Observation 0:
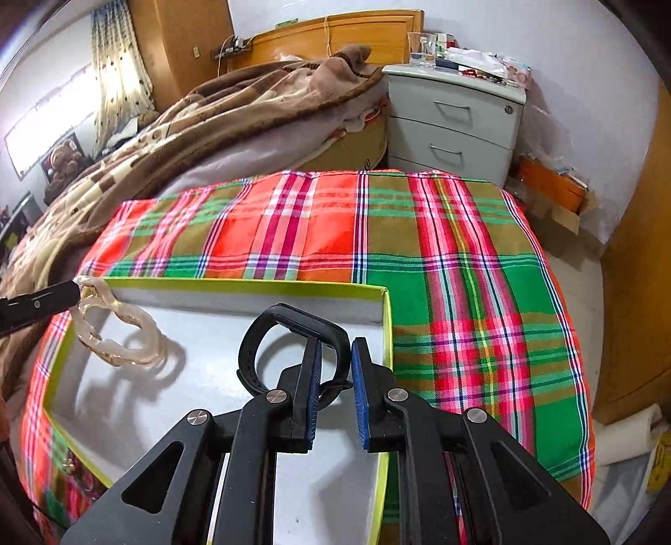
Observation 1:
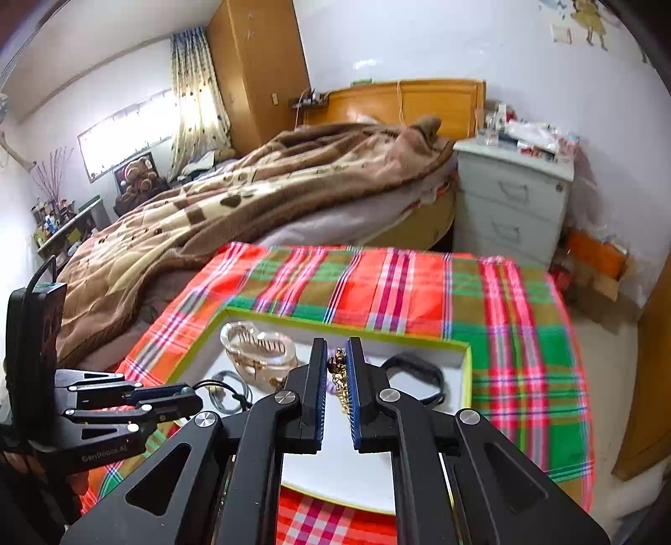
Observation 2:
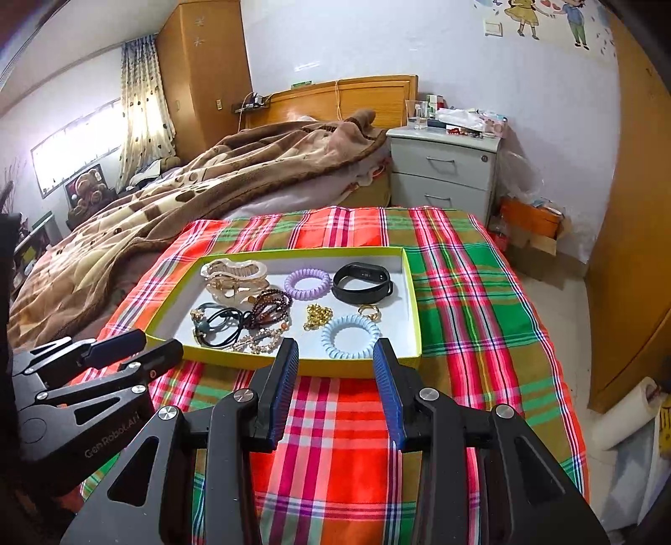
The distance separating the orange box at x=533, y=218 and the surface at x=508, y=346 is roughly 95.6 cm.
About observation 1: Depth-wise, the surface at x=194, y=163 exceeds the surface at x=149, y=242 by 128.3 cm.
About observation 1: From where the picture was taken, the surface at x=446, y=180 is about 80.6 cm away.
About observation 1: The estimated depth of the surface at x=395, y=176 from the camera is 66.1 cm.
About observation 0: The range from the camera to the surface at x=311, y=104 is 51.2 cm.
